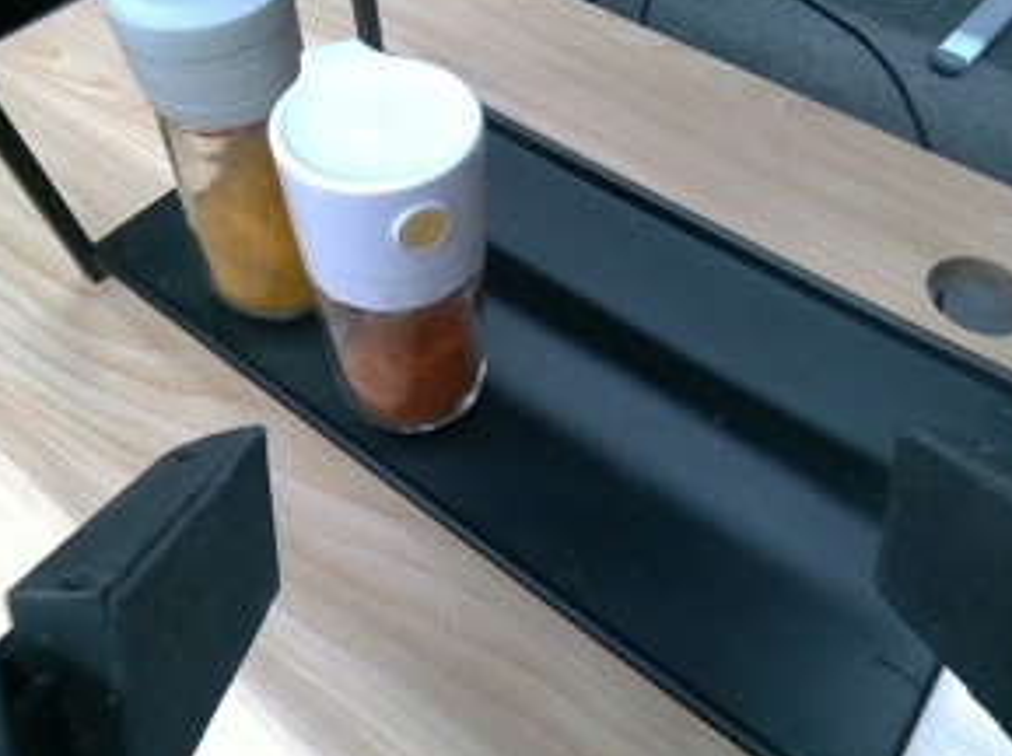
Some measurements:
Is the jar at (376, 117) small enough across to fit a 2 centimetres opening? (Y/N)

N.

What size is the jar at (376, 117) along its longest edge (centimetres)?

Roughly 13.1 centimetres.

